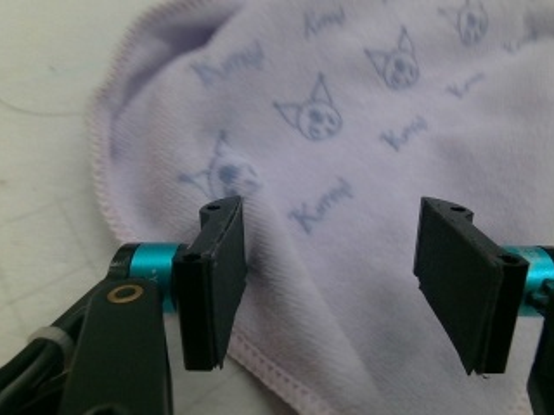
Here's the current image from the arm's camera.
In this picture, how far from the camera is point (402,180)?
A. 34 centimetres
B. 21 centimetres
C. 13 centimetres

C

Based on this photo, what's the distance between point (506,320) and point (77,293)?
A. 17 centimetres
B. 10 centimetres
C. 30 centimetres

B

camera to point (120,19) distance pls
A. 8 centimetres
B. 17 centimetres
C. 4 centimetres
D. 2 centimetres

B

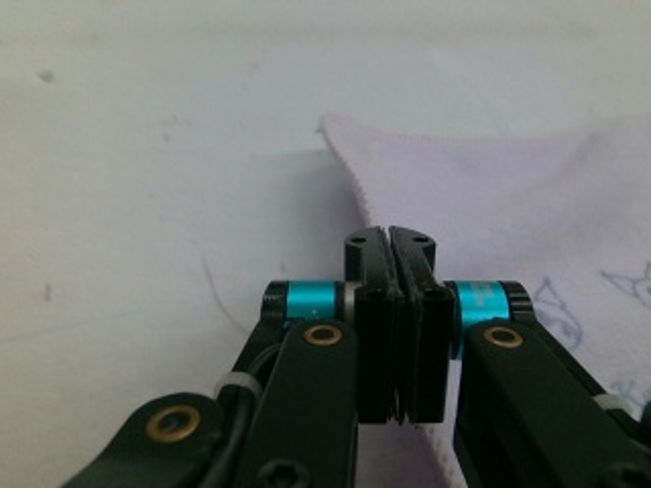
In this picture, how far from the camera is point (593,200)?
A. 19 centimetres
B. 12 centimetres

A

Based on this photo, what's the distance between point (593,200) and point (184,96)?
A. 18 centimetres
B. 36 centimetres
C. 73 centimetres

A

camera to point (184,96) distance pls
A. 18 centimetres
B. 13 centimetres

A

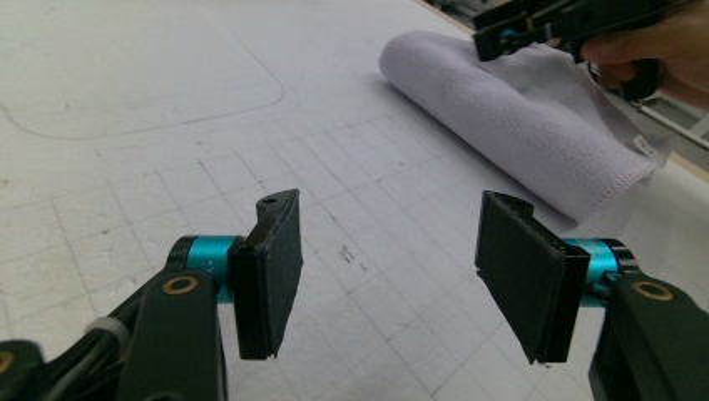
In this picture, how far from the camera is point (569,226)?
A. 8 centimetres
B. 5 centimetres
C. 13 centimetres
D. 23 centimetres

D

Based on this photo, what's the distance between point (112,34) and point (539,62)?
A. 61 centimetres
B. 16 centimetres
C. 8 centimetres
D. 32 centimetres

D

camera to point (213,116) distance pls
A. 10 centimetres
B. 20 centimetres

B

